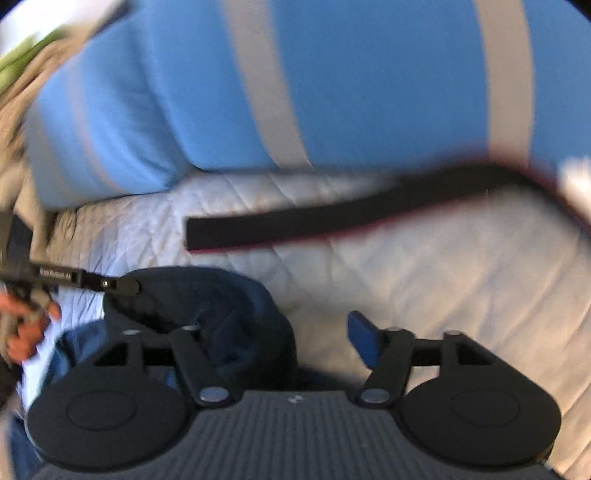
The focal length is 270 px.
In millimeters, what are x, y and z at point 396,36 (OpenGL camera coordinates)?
(68, 146, -134)

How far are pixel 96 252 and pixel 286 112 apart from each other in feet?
1.38

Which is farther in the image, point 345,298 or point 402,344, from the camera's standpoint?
point 345,298

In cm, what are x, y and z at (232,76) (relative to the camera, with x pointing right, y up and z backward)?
(-5.9, 16.2, -21.2)

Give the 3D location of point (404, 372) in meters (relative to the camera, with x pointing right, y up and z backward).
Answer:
(0.029, -0.033, -0.065)

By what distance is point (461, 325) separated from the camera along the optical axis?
15.6cm

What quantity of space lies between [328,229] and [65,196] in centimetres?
62.9

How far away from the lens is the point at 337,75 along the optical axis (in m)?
0.18

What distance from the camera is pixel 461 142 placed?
176mm

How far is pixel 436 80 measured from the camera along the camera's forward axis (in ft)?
0.48

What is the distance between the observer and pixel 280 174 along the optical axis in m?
0.30

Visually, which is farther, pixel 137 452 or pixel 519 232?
pixel 519 232

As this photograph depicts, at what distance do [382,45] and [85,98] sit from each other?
42.8cm

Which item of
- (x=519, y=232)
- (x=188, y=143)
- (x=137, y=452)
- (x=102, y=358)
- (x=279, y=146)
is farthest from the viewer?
(x=188, y=143)

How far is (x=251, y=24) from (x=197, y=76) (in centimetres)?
8.7

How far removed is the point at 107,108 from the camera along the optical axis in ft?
0.95

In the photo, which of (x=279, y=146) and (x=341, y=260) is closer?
(x=341, y=260)

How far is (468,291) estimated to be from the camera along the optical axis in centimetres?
16.3

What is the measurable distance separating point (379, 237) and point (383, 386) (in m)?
0.16

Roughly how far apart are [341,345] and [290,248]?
98 millimetres

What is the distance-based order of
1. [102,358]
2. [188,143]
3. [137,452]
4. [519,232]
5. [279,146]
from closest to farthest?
1. [137,452]
2. [102,358]
3. [519,232]
4. [279,146]
5. [188,143]

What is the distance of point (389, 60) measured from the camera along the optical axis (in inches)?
5.89

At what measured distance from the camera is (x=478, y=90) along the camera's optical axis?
135 millimetres
